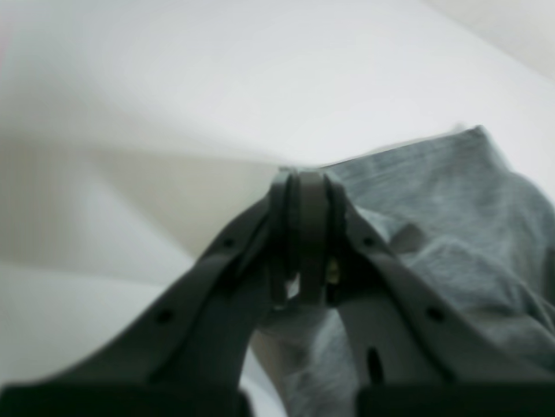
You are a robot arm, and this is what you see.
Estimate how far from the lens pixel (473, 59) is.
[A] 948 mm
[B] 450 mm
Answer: [B]
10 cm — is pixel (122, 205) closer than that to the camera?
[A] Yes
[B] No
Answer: [B]
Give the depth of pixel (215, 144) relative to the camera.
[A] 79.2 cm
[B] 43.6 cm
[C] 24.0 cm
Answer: [C]
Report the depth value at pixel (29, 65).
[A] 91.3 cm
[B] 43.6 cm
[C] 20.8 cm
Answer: [C]
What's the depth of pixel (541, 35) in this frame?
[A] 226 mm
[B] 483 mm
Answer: [B]
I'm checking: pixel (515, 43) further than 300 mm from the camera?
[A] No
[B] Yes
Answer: [B]
